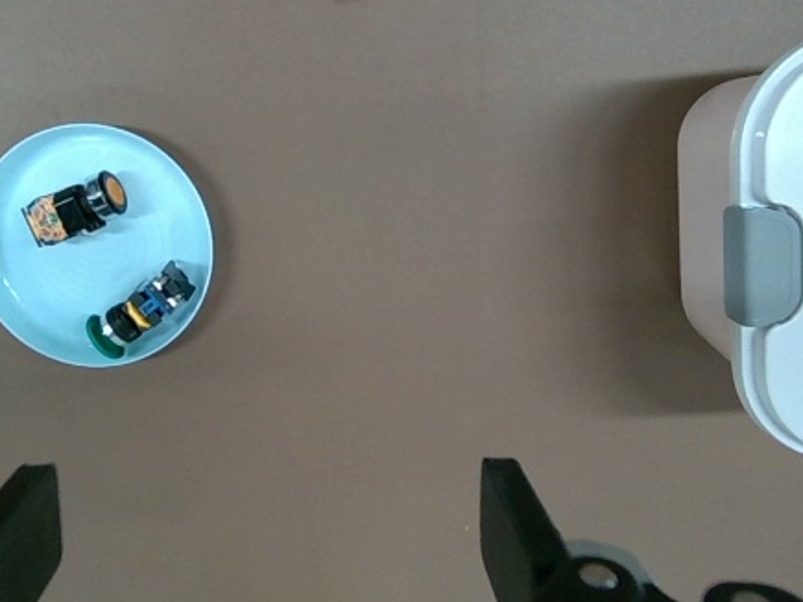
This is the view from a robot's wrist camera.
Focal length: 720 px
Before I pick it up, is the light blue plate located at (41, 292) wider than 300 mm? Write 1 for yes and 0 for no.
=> 0
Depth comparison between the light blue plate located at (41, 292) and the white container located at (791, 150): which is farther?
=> light blue plate
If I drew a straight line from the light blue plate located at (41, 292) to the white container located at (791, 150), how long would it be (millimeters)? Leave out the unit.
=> 506
